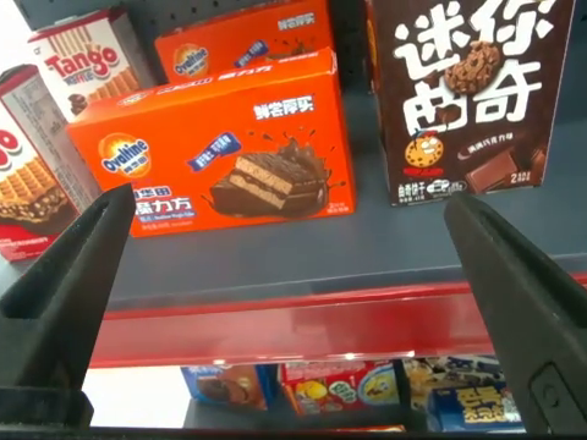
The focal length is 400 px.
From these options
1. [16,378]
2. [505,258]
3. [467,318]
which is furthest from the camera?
[467,318]

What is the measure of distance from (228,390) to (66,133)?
1.541 ft

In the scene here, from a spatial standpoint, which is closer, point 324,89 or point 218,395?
point 324,89

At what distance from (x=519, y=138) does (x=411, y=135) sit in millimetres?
59

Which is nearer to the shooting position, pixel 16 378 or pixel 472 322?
pixel 16 378

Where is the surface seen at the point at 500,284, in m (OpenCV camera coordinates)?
(0.050, 0.016, 0.102)

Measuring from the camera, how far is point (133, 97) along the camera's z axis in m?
0.259

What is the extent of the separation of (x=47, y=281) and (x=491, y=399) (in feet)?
1.466

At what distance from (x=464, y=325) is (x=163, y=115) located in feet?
0.693

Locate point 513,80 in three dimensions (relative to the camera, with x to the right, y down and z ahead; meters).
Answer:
(0.113, -0.073, 0.220)

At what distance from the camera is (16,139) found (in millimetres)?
237

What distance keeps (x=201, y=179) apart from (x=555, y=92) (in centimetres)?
20.8

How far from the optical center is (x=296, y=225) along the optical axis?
27.6cm

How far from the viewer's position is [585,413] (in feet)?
0.247

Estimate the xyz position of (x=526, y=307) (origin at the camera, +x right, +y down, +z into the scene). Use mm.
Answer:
(51, 19, 92)

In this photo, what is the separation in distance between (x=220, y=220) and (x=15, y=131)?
5.58 inches

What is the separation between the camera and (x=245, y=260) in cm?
25.9

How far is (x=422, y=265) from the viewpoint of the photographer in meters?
0.227

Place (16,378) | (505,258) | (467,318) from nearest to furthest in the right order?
(16,378), (505,258), (467,318)

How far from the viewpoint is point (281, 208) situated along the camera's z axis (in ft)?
0.907

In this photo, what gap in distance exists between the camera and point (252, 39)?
39.1cm

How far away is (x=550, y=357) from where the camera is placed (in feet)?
0.276

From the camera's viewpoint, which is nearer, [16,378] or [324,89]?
[16,378]
